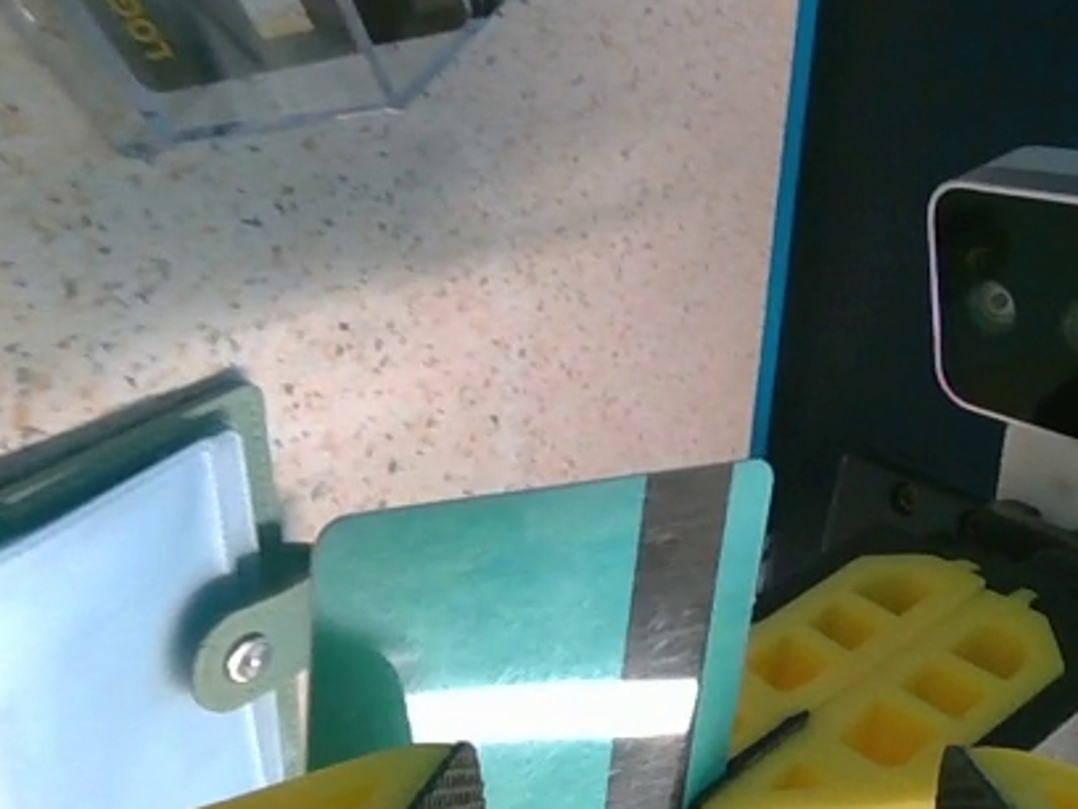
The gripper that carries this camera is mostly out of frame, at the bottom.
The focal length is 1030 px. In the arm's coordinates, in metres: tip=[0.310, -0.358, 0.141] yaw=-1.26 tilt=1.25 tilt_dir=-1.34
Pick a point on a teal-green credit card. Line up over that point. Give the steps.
Teal-green credit card: at (511, 712)
Going straight down, the gripper lands at: (457, 724)
Error right in the image: about 0.004 m
Error up in the image: about -0.002 m
Image right, in the arm's axes = (cos(yaw), sin(yaw)) = (cos(-1.26), sin(-1.26)) = (0.306, -0.952)
Image up, in the arm's axes = (-sin(yaw), cos(yaw)) = (0.952, 0.306)
Move = error right * image right + error up * image up = 0.004 * (0.306, -0.952) + (-0.002) * (0.952, 0.306) = (-0.001, -0.004) m
New position = tip + move = (0.310, -0.358) + (-0.001, -0.004) = (0.309, -0.362) m
Distance to move = sqrt((-0.001)^2 + (-0.004)^2) = 0.004 m
Lined up before the move (within 0.02 m)? 0.004 < 0.02, so yes
